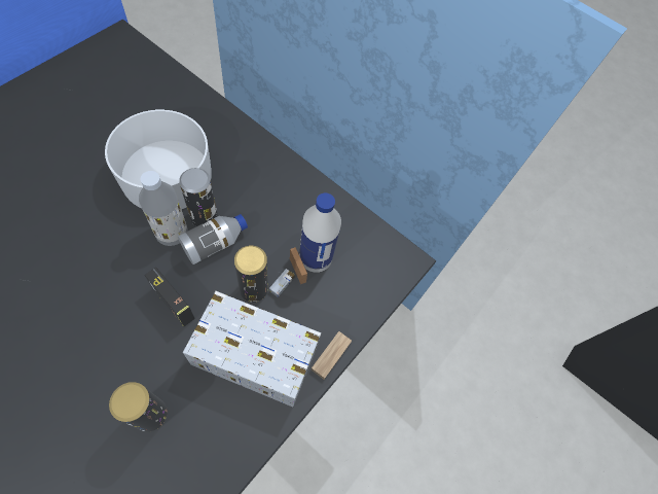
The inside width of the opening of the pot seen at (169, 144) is 7 inches.
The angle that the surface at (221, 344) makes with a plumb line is 90 degrees.
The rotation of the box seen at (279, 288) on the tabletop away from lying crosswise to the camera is 55 degrees.
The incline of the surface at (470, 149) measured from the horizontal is 90 degrees.
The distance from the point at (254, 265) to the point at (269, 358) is 6 inches.
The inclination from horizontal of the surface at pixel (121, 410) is 1 degree.
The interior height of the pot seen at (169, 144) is 3 inches.
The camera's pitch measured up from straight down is 28 degrees.
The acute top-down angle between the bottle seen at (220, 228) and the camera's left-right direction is 34 degrees.
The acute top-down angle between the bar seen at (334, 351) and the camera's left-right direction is 54 degrees.
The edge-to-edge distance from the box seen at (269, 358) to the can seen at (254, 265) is 1 inch.
